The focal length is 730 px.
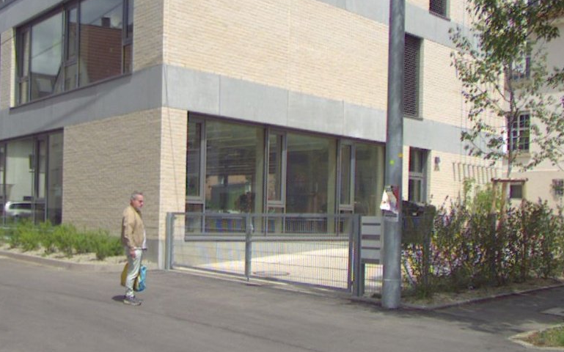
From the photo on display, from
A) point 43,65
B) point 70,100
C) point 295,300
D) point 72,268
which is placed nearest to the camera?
point 295,300

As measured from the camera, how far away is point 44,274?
1435cm

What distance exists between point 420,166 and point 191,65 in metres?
11.7

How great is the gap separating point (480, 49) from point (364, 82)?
21.0 feet

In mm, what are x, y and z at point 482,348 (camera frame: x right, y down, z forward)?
(2101, 1812, 8446)

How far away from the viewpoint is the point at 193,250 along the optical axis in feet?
56.0

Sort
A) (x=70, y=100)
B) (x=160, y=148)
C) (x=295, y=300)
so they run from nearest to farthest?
(x=295, y=300)
(x=160, y=148)
(x=70, y=100)

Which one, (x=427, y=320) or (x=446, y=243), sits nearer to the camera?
(x=427, y=320)

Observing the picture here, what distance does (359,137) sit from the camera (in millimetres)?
23204

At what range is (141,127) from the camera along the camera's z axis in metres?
17.1

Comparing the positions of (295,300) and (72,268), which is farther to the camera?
(72,268)

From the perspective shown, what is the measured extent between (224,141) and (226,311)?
14614 millimetres

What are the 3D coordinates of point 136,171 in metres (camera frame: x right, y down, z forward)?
(-3.46, -0.13, 17.17)

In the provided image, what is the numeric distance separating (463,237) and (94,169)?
983 centimetres

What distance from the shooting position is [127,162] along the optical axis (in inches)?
688

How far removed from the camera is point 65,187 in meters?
19.8

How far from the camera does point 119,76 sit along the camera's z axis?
17933 millimetres

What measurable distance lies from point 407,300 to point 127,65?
9963mm

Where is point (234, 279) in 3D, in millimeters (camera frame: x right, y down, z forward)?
(-941, 1941, 14212)

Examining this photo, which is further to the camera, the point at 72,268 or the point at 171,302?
the point at 72,268

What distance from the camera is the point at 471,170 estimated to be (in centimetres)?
2834

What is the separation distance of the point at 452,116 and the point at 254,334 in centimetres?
1991

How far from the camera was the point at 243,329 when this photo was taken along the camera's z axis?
892 centimetres
